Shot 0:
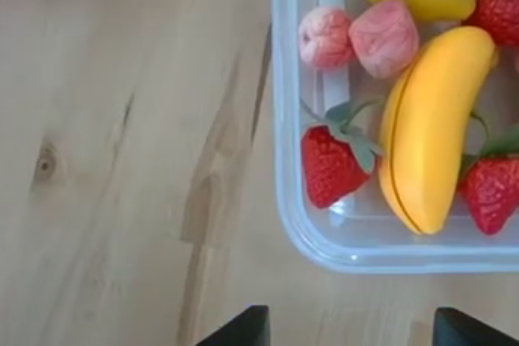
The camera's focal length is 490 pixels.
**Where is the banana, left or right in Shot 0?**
right

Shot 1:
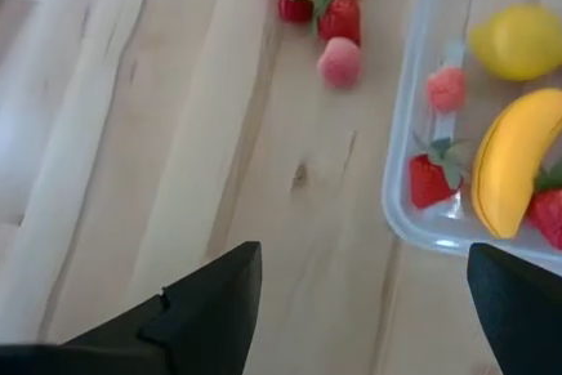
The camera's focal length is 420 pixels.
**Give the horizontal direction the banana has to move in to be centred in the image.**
left

